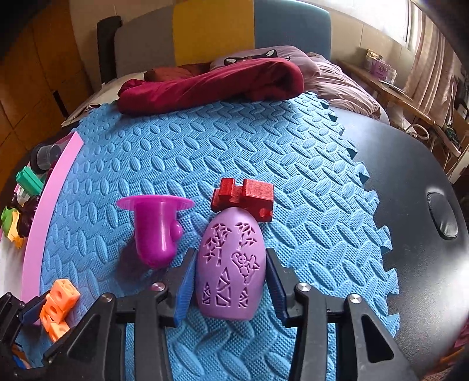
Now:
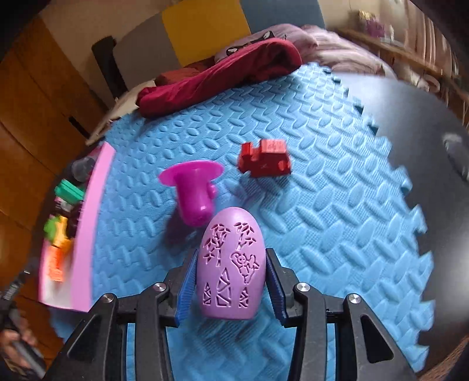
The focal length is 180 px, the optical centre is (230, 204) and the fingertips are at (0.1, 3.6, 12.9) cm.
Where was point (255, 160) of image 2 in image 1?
[235, 201]
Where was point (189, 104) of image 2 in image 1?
[172, 109]
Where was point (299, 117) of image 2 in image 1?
[289, 153]
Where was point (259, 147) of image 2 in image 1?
[242, 187]
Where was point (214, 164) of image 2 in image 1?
[183, 199]
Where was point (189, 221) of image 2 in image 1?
[145, 260]
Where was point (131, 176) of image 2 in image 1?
[92, 180]
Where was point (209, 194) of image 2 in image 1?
[172, 235]
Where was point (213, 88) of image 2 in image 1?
[201, 98]
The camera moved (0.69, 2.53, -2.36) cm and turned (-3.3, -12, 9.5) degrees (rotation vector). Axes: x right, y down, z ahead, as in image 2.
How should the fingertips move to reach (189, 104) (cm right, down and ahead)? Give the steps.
Match in image 1: (172, 109)
Lens distortion: too large to triangulate
Estimated depth ≈ 27.6 cm
Right of the camera ≈ -7.1 cm
Down from the camera ≈ -17.6 cm
Offset = (right, down, depth) − fingertips = (-7.1, -17.6, 27.6) − (0.1, 3.6, 12.9) = (-7.2, -21.2, 14.7) cm
Would the fingertips close on that exact spot? no
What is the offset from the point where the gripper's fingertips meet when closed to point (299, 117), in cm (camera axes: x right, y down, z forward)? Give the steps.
Match in image 1: (289, 153)
Lens distortion: too large to triangulate
Estimated depth ≈ 19.1 cm
Right of the camera ≈ 8.5 cm
Down from the camera ≈ -10.6 cm
Offset = (right, down, depth) − fingertips = (8.5, -10.6, 19.1) − (0.1, 3.6, 12.9) = (8.4, -14.2, 6.2) cm
Would the fingertips close on that exact spot? no
